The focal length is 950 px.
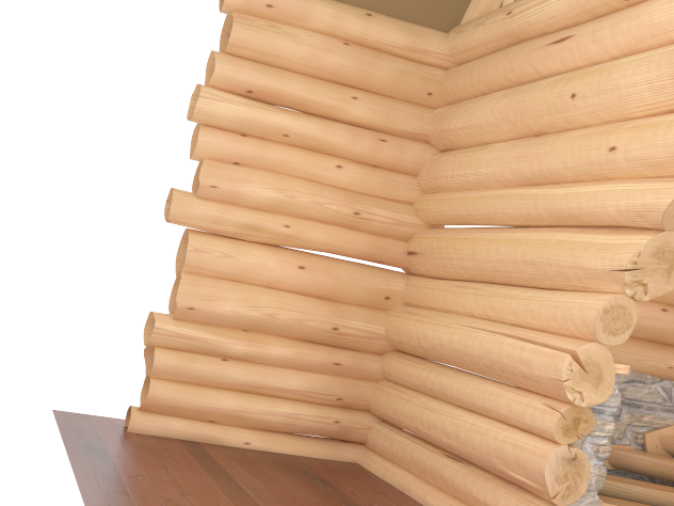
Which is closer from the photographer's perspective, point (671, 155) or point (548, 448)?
point (671, 155)

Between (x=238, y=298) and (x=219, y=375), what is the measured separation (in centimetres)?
75

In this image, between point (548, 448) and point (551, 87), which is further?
point (551, 87)

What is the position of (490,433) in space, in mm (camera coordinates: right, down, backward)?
(1179, 1397, -7318)

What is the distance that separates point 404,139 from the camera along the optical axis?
9.46 meters

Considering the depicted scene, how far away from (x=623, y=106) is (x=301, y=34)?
3.45 m

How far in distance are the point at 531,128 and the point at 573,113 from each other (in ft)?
2.06

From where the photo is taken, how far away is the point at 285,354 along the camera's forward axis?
29.9ft

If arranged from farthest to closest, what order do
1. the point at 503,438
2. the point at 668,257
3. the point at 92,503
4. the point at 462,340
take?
the point at 462,340 > the point at 503,438 > the point at 668,257 > the point at 92,503

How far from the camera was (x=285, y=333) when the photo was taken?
915cm

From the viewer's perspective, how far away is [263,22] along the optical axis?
8937 millimetres

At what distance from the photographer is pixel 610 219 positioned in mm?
6595

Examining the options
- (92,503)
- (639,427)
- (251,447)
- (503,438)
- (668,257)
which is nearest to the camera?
(92,503)

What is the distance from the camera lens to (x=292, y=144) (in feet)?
29.9

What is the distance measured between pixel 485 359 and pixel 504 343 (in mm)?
285

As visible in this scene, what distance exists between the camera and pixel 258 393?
9.13 m

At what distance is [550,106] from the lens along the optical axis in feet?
24.6

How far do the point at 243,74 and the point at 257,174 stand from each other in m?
0.94

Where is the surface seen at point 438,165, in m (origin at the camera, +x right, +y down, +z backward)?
(0.97, -0.83, -9.15)

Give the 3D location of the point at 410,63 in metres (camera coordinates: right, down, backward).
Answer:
(0.72, -1.87, -9.47)

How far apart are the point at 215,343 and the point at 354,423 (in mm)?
1641

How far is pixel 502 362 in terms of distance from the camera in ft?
23.9

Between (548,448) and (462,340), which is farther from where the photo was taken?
(462,340)
